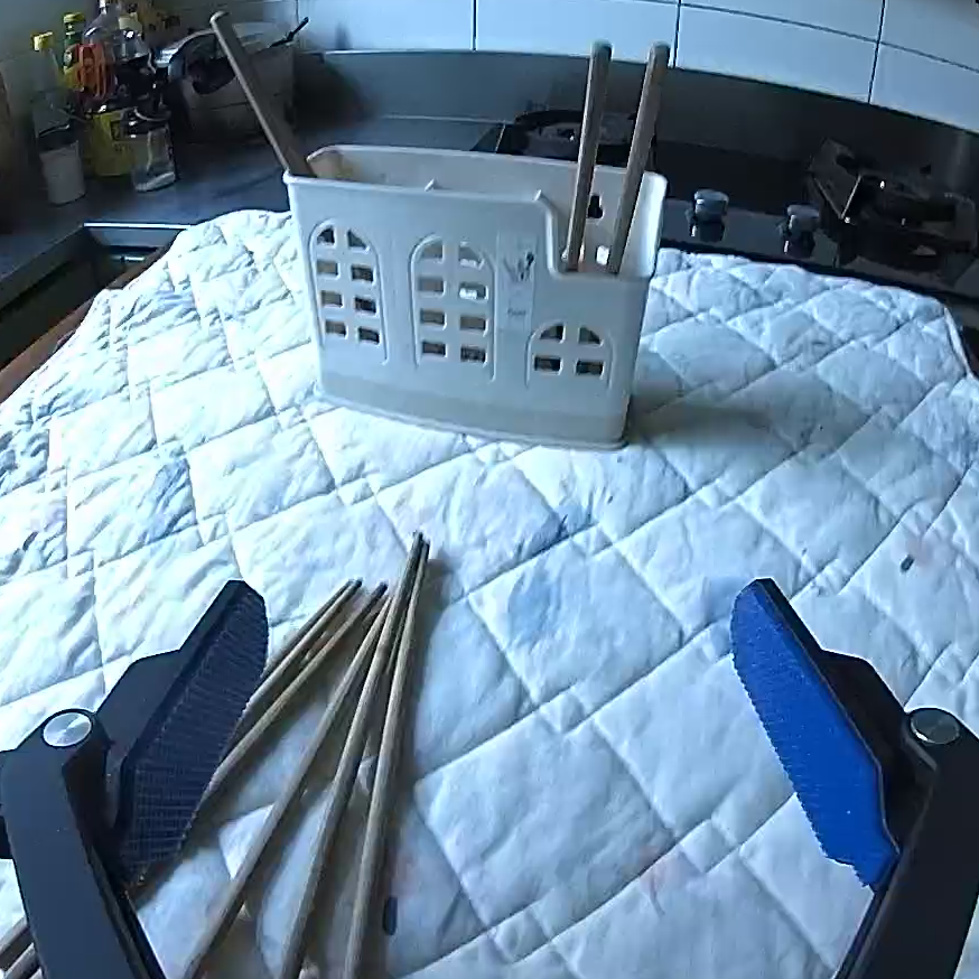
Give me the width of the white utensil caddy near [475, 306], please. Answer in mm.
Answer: 184 millimetres
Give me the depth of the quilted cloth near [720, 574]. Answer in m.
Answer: 0.313 metres
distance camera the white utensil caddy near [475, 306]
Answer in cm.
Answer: 34.8 centimetres
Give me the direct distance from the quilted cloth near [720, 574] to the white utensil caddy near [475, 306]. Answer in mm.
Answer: 180 millimetres
